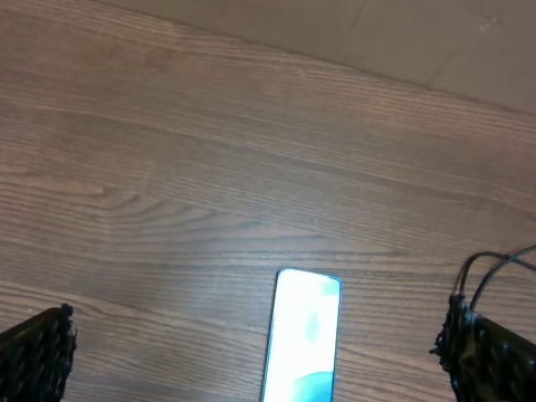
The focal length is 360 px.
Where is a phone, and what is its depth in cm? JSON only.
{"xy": [298, 379], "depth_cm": 38.5}
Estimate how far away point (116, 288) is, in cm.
39.0
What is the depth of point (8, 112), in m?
0.43
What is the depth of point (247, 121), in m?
0.48
